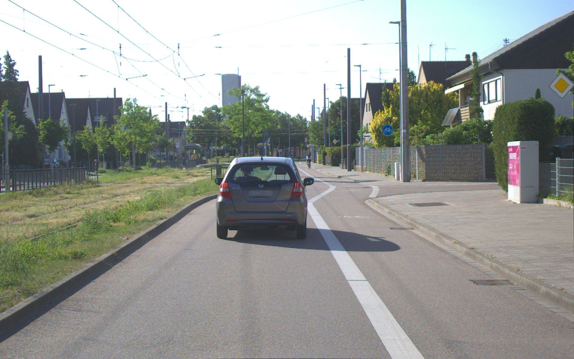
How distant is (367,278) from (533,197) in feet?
49.4

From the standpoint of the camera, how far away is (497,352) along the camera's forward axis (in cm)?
841

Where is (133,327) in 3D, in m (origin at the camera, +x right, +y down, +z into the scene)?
(-1.40, 1.39, 9.46)

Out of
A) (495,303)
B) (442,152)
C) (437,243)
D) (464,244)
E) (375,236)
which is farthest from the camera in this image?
(442,152)

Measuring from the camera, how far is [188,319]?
1009 centimetres

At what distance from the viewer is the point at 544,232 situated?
18.9 m

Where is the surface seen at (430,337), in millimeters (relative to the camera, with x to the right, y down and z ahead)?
(1283, 1424, 9071)

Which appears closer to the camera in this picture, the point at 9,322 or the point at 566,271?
the point at 9,322

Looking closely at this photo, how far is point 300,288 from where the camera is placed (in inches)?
481

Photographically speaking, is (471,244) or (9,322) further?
(471,244)

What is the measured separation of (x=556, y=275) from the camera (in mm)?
12715

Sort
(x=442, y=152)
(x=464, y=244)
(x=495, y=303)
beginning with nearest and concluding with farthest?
(x=495, y=303) → (x=464, y=244) → (x=442, y=152)

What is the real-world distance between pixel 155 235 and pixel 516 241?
648 centimetres

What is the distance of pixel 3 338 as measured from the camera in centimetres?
857

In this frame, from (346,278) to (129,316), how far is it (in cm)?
405

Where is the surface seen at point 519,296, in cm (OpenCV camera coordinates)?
(270, 139, 1183)

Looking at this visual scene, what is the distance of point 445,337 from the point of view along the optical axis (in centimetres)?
922

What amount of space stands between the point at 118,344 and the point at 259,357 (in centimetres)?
127

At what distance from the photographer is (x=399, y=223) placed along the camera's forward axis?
927 inches

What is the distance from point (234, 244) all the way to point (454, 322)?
8.53 metres

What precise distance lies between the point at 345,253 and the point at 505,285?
13.7ft

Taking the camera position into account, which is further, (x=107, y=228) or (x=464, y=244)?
(x=107, y=228)

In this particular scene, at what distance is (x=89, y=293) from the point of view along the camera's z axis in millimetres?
11807
